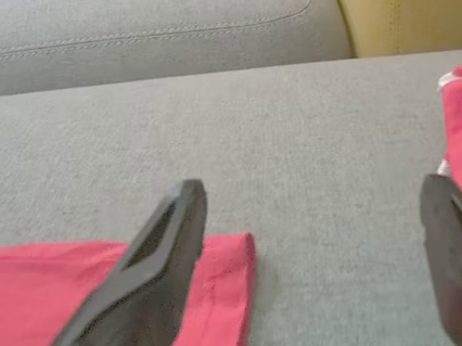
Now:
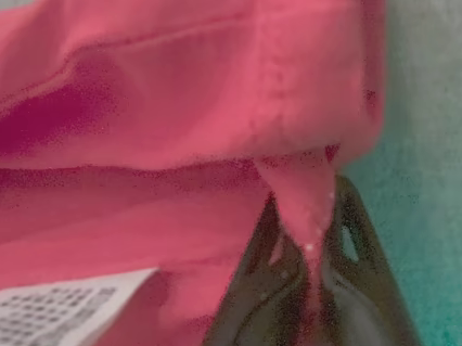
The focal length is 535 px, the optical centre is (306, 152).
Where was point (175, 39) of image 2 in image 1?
out of view
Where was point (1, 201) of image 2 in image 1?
out of view
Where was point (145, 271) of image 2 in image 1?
out of view
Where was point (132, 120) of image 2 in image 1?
out of view
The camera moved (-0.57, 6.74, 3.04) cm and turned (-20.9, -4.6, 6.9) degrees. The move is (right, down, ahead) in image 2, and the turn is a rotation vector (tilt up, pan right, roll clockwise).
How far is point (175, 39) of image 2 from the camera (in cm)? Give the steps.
Same point in image 1: out of view, so can't triangulate
Depth ≈ 11.2 cm
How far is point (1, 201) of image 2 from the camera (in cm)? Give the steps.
Same point in image 1: out of view, so can't triangulate
Depth ≈ 13.2 cm
